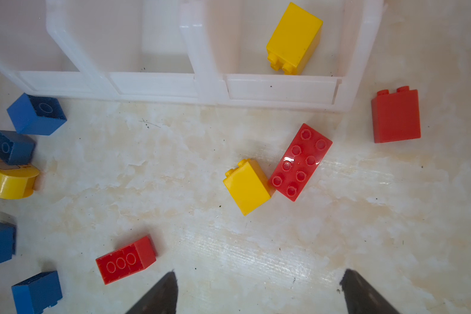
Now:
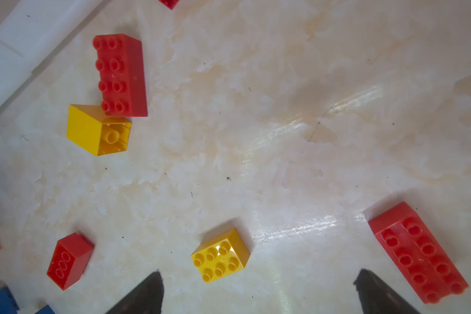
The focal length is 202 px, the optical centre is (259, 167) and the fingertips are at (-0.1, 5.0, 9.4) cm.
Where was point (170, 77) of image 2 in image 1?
[338, 186]
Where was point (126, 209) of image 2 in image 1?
[216, 249]
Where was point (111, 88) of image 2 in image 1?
[291, 170]
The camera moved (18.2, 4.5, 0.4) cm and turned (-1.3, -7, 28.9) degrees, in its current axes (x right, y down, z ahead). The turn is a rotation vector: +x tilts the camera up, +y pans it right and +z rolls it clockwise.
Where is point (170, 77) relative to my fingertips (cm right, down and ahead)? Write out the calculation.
Same point in image 1: (338, 186)
Lens distortion: small
Corrected for the turn = (338, 186) rotated by (1.3, 7, -28.9) degrees = (365, 133)
Disparity in x = 365 - 170 = 195 px
Pixels from centre = 365 - 259 = 106 px
Depth = (focal length · move right - pixels from centre · move ahead) / disparity = (202 · 18.2 - 106 · 0.4) / 195 = (3676.4 - 42.4) / 195 = 3634 / 195 = 18.6 cm
Right of the camera ≈ -8.3 cm
Down from the camera ≈ -7.8 cm
Offset = (right, down, depth) - fingertips = (-8.3, -7.8, 18.6) - (-0.1, 5.0, 9.4) = (-8.2, -12.8, 9.2) cm
Between the fingers? no
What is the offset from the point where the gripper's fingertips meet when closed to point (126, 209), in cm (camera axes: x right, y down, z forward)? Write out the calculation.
Same point in image 1: (216, 249)
Lens distortion: small
Corrected for the turn = (216, 249) rotated by (1.3, 7, -28.9) degrees = (283, 248)
Disparity in x = 283 - 126 = 157 px
Pixels from centre = 283 - 259 = 24 px
Depth = (focal length · move right - pixels from centre · move ahead) / disparity = (202 · 18.2 - 24 · 0.4) / 157 = (3676.4 - 9.6) / 157 = 3666.8 / 157 = 23.4 cm
Right of the camera ≈ -15.5 cm
Down from the camera ≈ 4.6 cm
Offset = (right, down, depth) - fingertips = (-15.5, 4.6, 23.4) - (-0.1, 5.0, 9.4) = (-15.4, -0.4, 14.0) cm
Between the fingers? no
